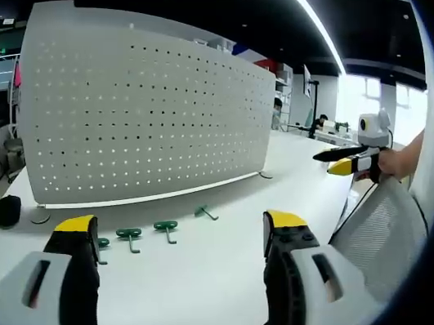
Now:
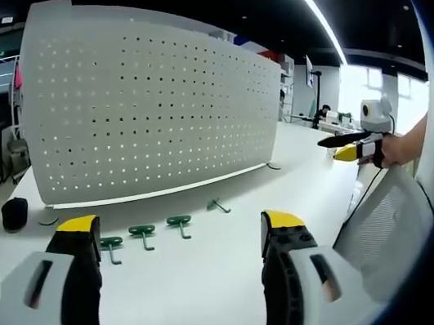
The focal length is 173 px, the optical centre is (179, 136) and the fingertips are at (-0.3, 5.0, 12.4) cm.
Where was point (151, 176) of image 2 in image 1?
[141, 181]
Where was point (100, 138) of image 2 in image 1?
[92, 142]
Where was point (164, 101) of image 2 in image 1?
[157, 108]
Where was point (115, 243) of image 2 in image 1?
[102, 244]
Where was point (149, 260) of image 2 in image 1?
[137, 262]
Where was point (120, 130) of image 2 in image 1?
[112, 135]
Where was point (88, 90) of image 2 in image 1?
[83, 94]
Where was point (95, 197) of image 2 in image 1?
[85, 199]
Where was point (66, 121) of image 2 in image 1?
[61, 124]
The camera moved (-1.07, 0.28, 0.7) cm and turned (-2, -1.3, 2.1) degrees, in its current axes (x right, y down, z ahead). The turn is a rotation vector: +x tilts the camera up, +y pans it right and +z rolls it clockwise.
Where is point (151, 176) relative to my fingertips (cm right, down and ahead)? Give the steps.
Same point in image 1: (141, 181)
Lens distortion: small
Corrected for the turn = (141, 181) rotated by (2, 1.3, -2.1) degrees = (147, 176)
Shift in x = 147 - 151 = -4 px, too small to triangulate
Depth ≈ 36.5 cm
Right of the camera ≈ -5.9 cm
Down from the camera ≈ 8.8 cm
From the fingertips = (right, down, depth) - fingertips = (-5.9, 8.8, 36.5) - (-0.3, 5.0, 12.4) = (-5.6, 3.8, 24.1) cm
Is that point where the fingertips would close? no
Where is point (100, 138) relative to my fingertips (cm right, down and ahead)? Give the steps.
Same point in image 1: (92, 142)
Lens distortion: small
Corrected for the turn = (92, 142) rotated by (2, 1.3, -2.1) degrees = (97, 139)
Shift in x = 97 - 100 = -3 px, too small to triangulate
Depth ≈ 29.5 cm
Right of the camera ≈ -14.5 cm
Down from the camera ≈ 0.4 cm
From the fingertips = (right, down, depth) - fingertips = (-14.5, 0.4, 29.5) - (-0.3, 5.0, 12.4) = (-14.2, -4.6, 17.1) cm
Is that point where the fingertips would close? no
